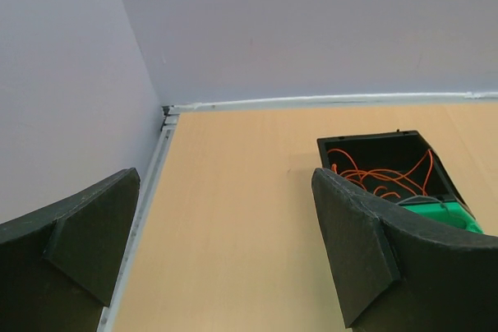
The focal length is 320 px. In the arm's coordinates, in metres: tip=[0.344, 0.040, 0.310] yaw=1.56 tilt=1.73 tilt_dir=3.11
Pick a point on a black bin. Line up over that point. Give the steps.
Black bin: at (383, 149)
Going straight down, the gripper lands: below the image
Offset right in the image ≈ 0.191 m
Offset up in the image ≈ 0.235 m
Image right, in the arm's axes = (cos(yaw), sin(yaw)) = (cos(1.56), sin(1.56)) = (0.011, 1.000)
Image up, in the arm's axes = (-sin(yaw), cos(yaw)) = (-1.000, 0.011)
Move = offset right * image right + offset up * image up = 0.191 * (0.011, 1.000) + 0.235 * (-1.000, 0.011) = (-0.233, 0.194) m
Goal = tip + move = (0.344, 0.040) + (-0.233, 0.194) = (0.111, 0.234) m
Distance to move = sqrt((-0.233)^2 + 0.194^2) = 0.303 m
Lined up before moving (within 0.02 m)? 0.303 >= 0.02, so no
